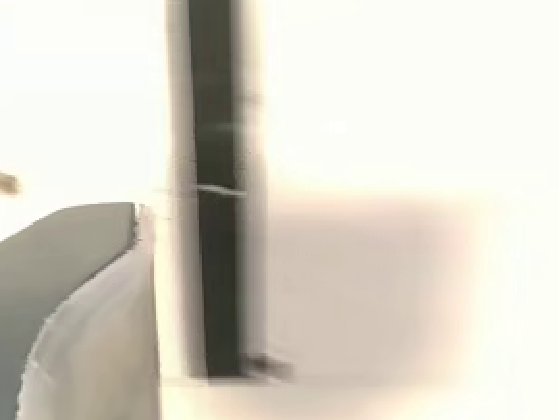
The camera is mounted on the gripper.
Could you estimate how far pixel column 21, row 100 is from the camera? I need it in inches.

8.1

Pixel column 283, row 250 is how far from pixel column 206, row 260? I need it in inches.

0.8

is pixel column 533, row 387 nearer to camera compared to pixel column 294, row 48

no

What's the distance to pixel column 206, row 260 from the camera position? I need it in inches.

9.0

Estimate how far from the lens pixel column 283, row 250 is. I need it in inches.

9.0

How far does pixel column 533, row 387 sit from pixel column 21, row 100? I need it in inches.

6.7

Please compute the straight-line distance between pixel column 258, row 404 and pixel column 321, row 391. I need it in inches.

0.8

